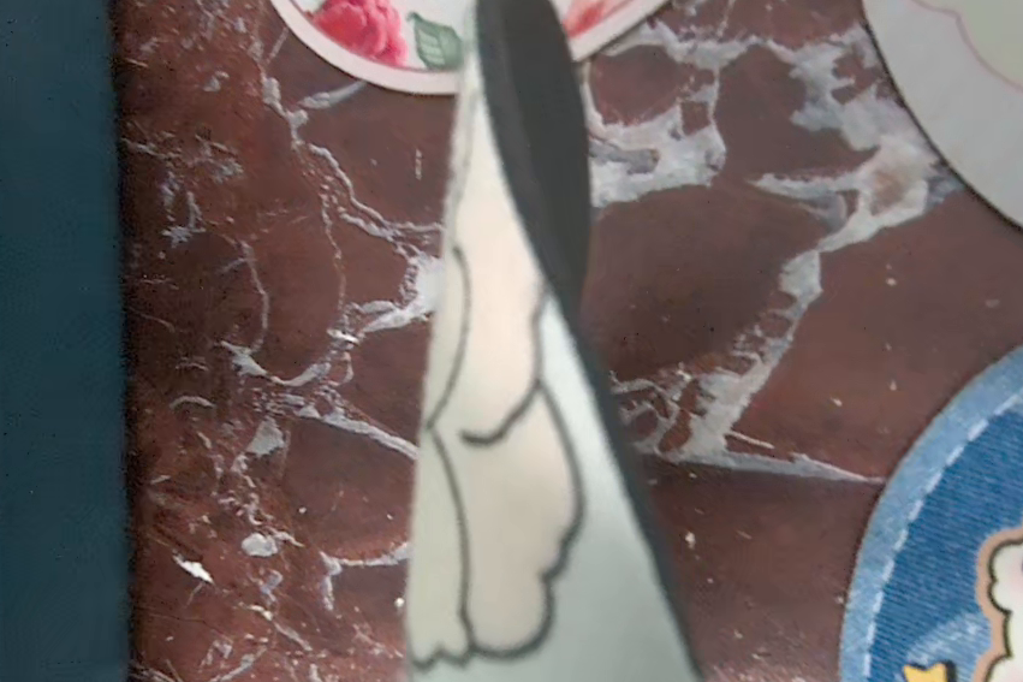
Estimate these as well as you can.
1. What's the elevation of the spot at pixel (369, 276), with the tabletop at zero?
Measured up from the tabletop, the spot at pixel (369, 276) is at 0.0 centimeters.
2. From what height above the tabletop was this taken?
The lens's height over the tabletop is 21.7 centimeters.
